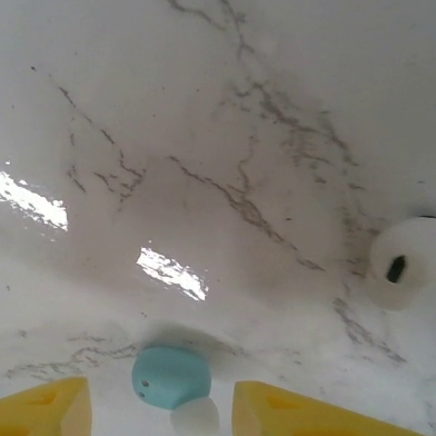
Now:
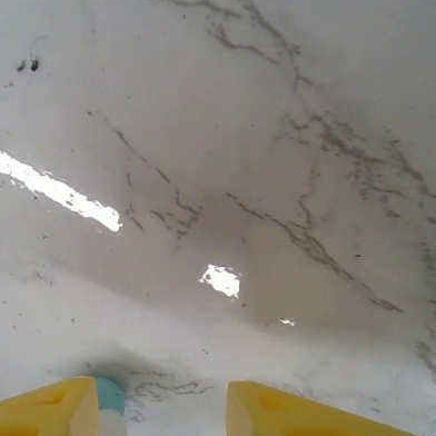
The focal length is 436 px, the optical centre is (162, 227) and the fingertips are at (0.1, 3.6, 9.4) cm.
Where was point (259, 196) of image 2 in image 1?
[201, 160]
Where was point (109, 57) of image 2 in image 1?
[56, 9]
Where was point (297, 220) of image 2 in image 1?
[235, 184]
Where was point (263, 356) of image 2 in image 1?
[198, 318]
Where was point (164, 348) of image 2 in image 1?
[103, 313]
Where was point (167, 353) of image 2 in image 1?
[106, 318]
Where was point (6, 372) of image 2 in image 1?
out of view
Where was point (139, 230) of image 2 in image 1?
[81, 193]
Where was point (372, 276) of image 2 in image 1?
[299, 238]
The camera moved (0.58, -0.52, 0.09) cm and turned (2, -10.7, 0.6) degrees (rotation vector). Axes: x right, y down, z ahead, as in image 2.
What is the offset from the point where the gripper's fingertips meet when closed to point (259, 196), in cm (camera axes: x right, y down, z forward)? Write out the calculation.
Same point in image 1: (201, 160)
Lens distortion: small
With the camera's turn undone = (201, 160) rotated by (-2, 10.7, -0.6) degrees = (284, 173)
Shift in x = 284 − 259 = 25 px
Pixels from centre = 284 − 162 = 122 px
Depth = (focal length × move right − pixels from centre × move ahead) ÷ shift = (436 × 0.58 − 122 × 0.09) ÷ 25 = (252.88 − 10.98) ÷ 25 = 241.9 ÷ 25 = 9.7 cm
Right of the camera = (x − centre x) × depth ÷ focal length = (259 − 162) × 9.7 ÷ 436 = 2.2 cm
Down from the camera = (y − centre y) × depth ÷ focal length = (196 − 227) × 9.7 ÷ 436 = -0.7 cm
Offset = (right, down, depth) − fingertips = (2.2, -0.7, 9.7) − (0.1, 3.6, 9.4) = (2.1, -4.3, 0.3) cm
Would closing now pinch that exact spot? no
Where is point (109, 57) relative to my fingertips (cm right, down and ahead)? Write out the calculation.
Same point in image 1: (56, 9)
Lens distortion: small
With the camera's turn undone = (56, 9) rotated by (-2, 10.7, -0.6) degrees = (138, 34)
Shift in x = 138 − 109 = 29 px
Pixels from centre = 138 − 162 = -24 px
Depth = (focal length × move right − pixels from centre × move ahead) ÷ shift = (436 × 0.58 − (-24) × 0.09) ÷ 29 = (252.88 − (-2.16)) ÷ 29 = 255.04 ÷ 29 = 8.8 cm
Right of the camera = (x − centre x) × depth ÷ focal length = (109 − 162) × 8.8 ÷ 436 = -1.1 cm
Down from the camera = (y − centre y) × depth ÷ focal length = (57 − 227) × 8.8 ÷ 436 = -3.4 cm
Offset = (right, down, depth) − fingertips = (-1.1, -3.4, 8.8) − (0.1, 3.6, 9.4) = (-1.2, -7.0, -0.6) cm
Would closing now pinch that exact spot? no
